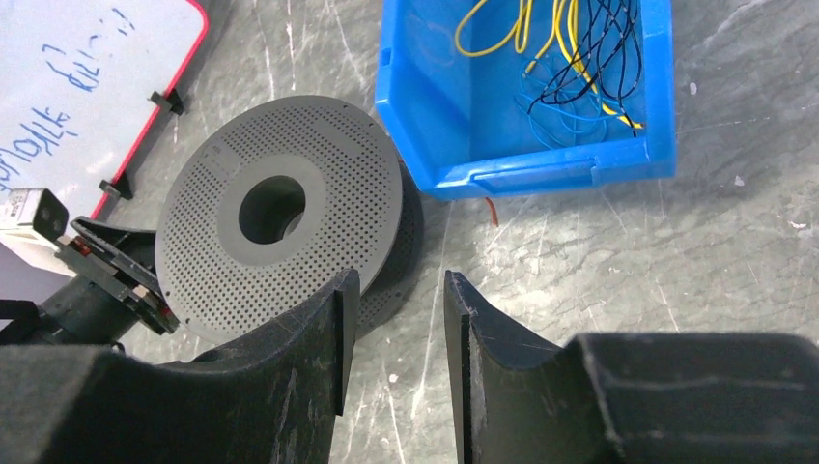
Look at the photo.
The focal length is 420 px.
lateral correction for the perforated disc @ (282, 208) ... left by 10.5 cm
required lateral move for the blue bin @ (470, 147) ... right
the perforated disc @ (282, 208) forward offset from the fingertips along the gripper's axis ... 15.1 cm
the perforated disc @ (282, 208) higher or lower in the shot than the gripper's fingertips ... higher
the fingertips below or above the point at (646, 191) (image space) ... below
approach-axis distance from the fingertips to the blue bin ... 18.4 cm
